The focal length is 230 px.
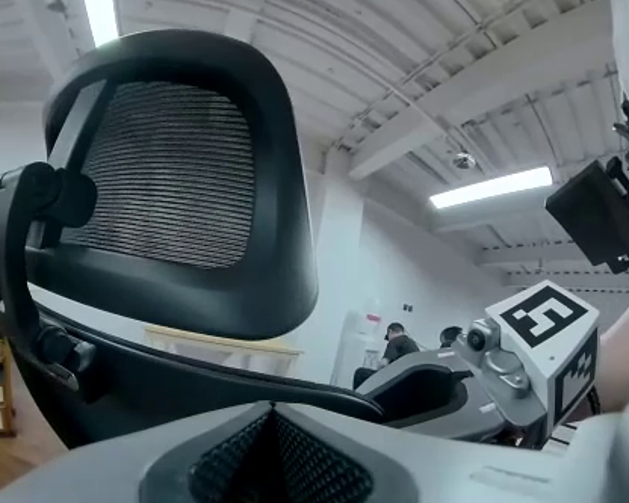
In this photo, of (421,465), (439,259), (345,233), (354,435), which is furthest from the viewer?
(439,259)

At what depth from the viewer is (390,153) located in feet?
7.205

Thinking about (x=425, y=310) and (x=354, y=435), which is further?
(x=425, y=310)

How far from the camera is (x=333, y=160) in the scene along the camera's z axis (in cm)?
264.4

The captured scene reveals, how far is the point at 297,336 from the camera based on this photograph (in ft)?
7.010

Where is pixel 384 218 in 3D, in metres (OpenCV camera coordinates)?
(0.959, -0.463, 3.187)

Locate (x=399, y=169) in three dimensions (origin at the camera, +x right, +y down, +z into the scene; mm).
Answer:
(1105, -1059, 2952)

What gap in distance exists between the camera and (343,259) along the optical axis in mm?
2514

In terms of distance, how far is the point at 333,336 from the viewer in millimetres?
2342

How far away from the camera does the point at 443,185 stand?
300.4cm

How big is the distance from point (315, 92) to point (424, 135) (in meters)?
1.031

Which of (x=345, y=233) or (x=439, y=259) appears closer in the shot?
(x=345, y=233)

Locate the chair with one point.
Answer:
(182,203)

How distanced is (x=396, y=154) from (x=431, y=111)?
1.844ft

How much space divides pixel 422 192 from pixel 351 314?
209.0 centimetres

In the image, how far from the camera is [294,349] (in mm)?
1333

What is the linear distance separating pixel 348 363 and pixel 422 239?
2273 millimetres

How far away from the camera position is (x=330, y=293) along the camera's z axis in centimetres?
237.4
